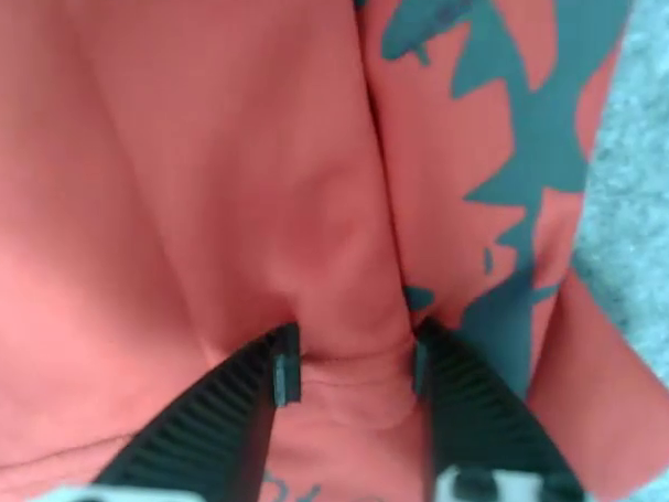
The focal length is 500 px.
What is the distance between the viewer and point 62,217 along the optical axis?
0.105 meters

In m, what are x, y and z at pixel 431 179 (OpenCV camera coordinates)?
(0.021, -0.016, 0.109)

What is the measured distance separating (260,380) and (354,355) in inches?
1.08

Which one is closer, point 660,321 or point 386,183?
point 386,183

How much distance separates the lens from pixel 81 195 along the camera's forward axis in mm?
104

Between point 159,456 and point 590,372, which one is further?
point 590,372

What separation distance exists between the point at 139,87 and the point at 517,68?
7.5 cm

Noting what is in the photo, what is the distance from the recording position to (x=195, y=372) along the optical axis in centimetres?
12.6

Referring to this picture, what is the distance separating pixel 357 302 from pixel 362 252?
1.3cm

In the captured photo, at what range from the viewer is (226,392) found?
101 mm

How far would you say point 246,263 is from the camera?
0.379 ft

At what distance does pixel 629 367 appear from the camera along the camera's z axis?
0.122 metres

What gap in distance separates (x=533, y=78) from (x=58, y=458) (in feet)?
0.495

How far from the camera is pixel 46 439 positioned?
0.434 ft

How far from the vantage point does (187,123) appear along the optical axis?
10.0 centimetres

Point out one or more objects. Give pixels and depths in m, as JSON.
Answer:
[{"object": "grey bench", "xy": [649, 153], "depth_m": 0.115}, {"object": "red shirt", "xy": [198, 209], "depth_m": 0.108}]

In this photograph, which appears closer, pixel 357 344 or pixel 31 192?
pixel 31 192

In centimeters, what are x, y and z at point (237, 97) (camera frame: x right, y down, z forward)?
(-1.9, -3.0, 9.8)
